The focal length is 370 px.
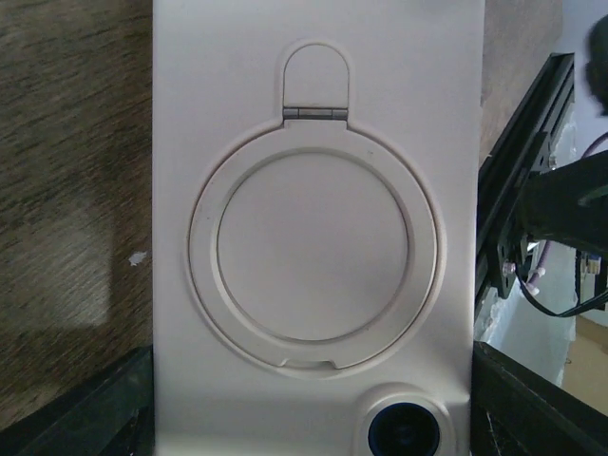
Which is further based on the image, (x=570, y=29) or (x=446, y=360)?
(x=570, y=29)

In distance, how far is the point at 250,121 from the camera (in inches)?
3.14

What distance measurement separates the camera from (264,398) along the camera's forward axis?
0.08 m

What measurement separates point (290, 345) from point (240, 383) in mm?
14

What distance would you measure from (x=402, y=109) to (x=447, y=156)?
1.4cm

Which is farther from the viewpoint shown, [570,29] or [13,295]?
[570,29]

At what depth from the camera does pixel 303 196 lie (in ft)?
0.27

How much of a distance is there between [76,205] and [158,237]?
0.071 ft

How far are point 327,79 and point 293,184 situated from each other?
24 millimetres

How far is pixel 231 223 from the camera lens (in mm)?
81

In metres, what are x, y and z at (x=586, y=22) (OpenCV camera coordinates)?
(0.371, -0.278, 0.491)

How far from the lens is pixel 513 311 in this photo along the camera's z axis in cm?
38.6

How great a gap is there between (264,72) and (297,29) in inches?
0.44

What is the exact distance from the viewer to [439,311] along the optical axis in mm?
83

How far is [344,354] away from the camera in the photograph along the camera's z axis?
81mm

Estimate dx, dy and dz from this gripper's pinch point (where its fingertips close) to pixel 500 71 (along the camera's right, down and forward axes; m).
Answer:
(0.158, -0.166, 0.208)

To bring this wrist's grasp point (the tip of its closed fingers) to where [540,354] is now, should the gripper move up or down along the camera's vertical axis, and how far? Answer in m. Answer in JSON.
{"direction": "down", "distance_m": 0.143}

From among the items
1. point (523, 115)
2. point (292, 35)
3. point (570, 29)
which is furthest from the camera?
point (570, 29)

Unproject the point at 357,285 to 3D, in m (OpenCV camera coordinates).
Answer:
(0.011, 0.012, 0.082)

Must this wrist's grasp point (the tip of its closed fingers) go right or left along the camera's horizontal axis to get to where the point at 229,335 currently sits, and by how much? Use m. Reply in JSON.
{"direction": "left", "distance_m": 0.018}

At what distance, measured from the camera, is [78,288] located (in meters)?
0.09

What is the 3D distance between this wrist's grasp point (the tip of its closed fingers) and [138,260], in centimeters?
5.3

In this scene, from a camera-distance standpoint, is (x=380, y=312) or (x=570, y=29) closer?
(x=380, y=312)

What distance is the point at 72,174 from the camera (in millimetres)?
85

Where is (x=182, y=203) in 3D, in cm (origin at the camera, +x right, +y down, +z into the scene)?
(-2.7, -0.6, 8.2)

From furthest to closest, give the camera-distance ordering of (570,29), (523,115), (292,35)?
(570,29) > (523,115) > (292,35)

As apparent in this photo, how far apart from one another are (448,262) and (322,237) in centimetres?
2.9
